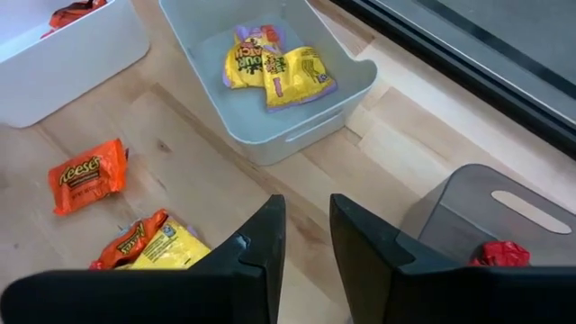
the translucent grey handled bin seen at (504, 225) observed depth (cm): 25.6
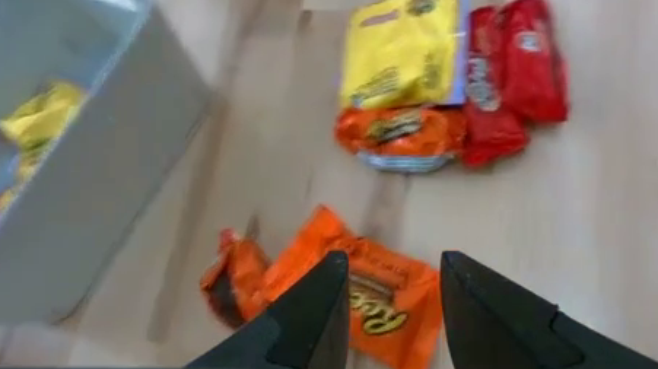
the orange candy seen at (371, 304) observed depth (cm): 21.7
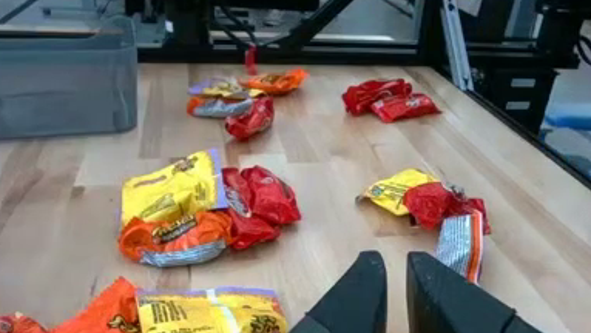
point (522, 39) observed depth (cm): 86.2
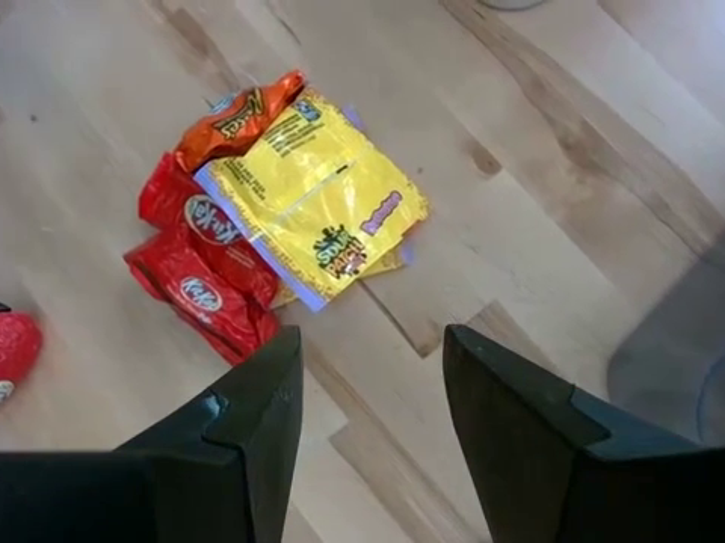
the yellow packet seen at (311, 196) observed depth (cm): 21.4
